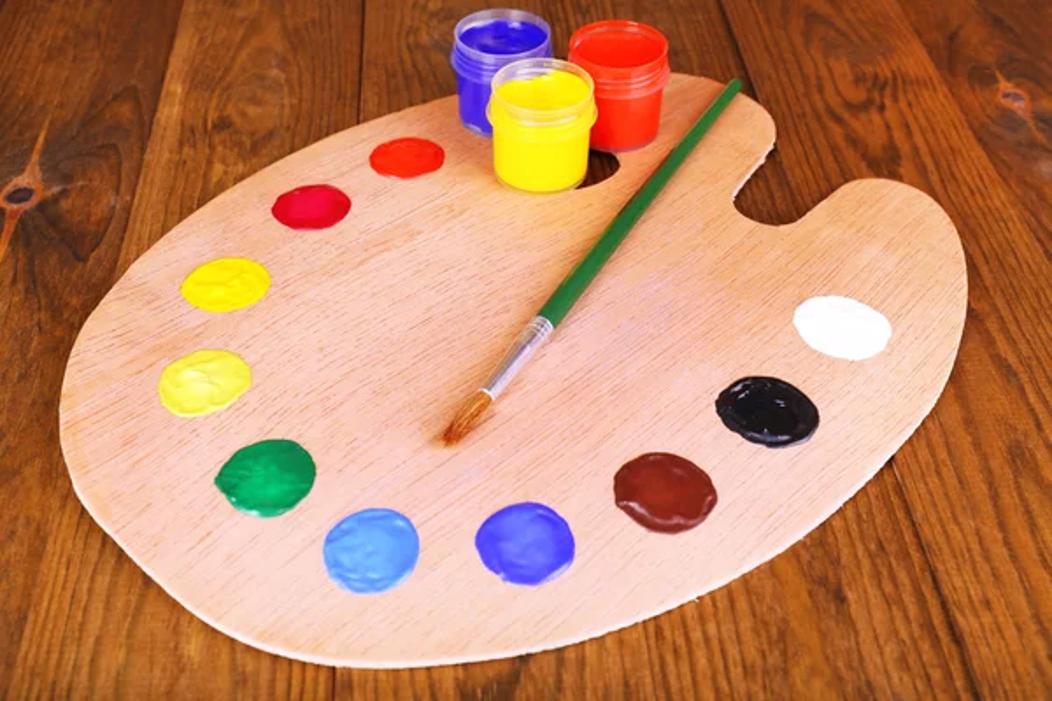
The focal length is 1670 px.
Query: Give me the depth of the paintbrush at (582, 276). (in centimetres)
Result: 56.9 cm
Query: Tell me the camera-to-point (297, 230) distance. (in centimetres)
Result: 59.8 cm
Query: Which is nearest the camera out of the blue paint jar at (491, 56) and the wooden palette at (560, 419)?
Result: the wooden palette
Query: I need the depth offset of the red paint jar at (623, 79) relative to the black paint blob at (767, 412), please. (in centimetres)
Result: 8.2 cm
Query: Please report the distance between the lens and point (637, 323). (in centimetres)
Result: 56.4 cm
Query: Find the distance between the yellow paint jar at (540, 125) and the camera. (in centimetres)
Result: 59.5 cm
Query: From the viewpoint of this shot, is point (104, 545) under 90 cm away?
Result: yes
